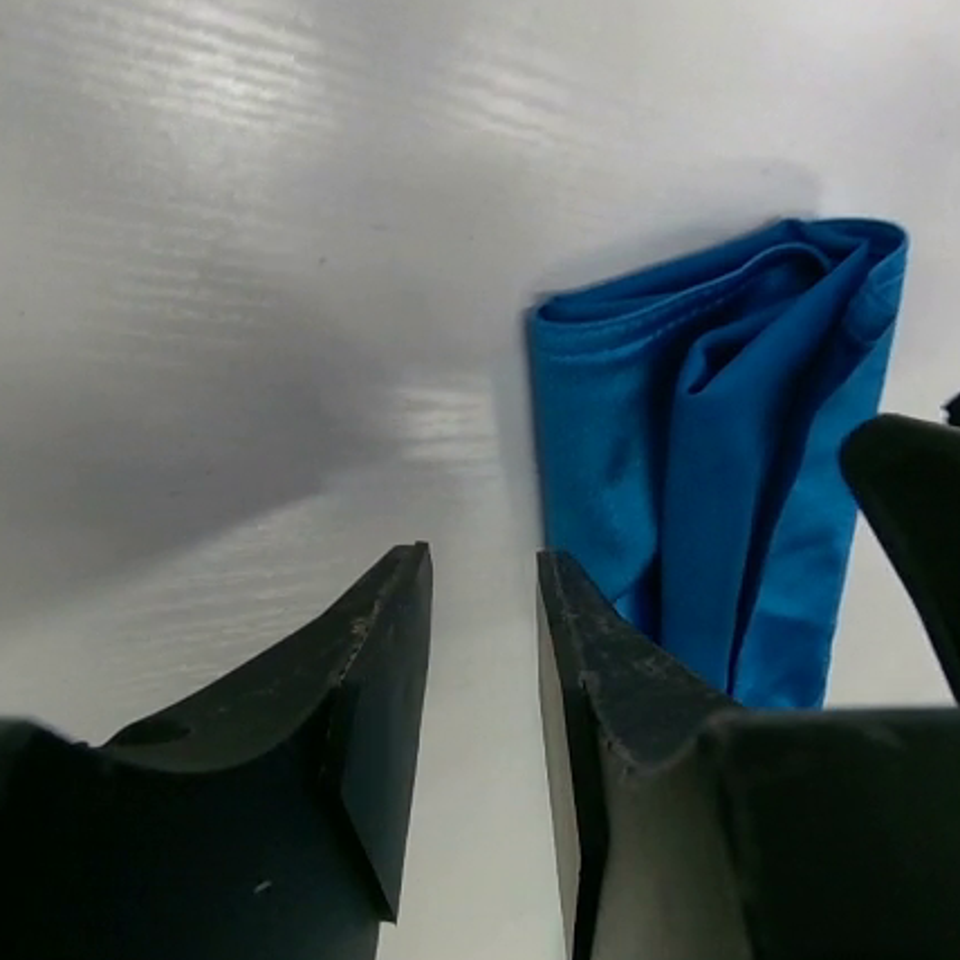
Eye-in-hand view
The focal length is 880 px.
If the jaws kept going straight ahead, would they pass within 2 cm of the narrow bright blue cloth pouch?
no

How far does the arm still need to advance before the fingertips are even with the narrow bright blue cloth pouch?
3.8 cm

